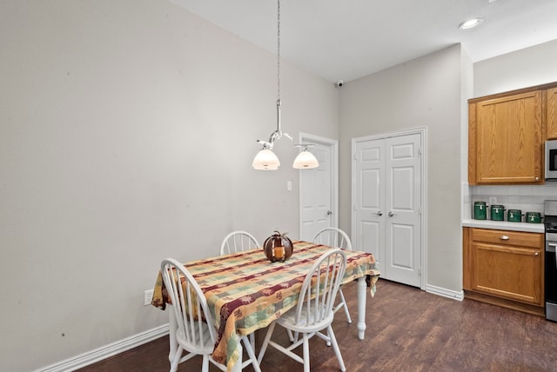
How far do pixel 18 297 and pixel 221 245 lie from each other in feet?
4.56

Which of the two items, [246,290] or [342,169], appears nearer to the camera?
[246,290]

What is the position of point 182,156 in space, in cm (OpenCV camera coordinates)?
(-90, -28, 248)

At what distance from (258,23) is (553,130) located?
3238 mm

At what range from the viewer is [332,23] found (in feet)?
8.81

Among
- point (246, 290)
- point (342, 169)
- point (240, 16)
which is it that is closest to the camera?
point (246, 290)

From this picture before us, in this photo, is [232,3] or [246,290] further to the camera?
[232,3]

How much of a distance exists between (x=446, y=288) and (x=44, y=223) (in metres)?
3.95

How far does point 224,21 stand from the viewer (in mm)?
2680

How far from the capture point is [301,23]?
8.82 ft

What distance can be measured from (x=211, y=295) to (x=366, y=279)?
1460 millimetres

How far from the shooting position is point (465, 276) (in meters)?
3.06

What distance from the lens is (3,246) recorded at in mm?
1663

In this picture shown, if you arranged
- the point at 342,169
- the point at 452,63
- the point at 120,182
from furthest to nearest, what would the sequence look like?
the point at 342,169 > the point at 452,63 > the point at 120,182

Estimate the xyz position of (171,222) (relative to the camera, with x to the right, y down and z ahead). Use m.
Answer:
(-0.96, 0.33, 2.40)

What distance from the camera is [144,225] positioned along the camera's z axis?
224 centimetres

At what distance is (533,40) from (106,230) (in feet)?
15.6

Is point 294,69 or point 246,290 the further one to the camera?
point 294,69

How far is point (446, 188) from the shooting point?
3.19 m

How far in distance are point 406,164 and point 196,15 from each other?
2.99 meters

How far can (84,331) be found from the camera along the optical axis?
1944 mm

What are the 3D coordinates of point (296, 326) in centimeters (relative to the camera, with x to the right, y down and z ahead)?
(11, 86, 162)

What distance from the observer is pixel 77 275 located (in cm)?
192
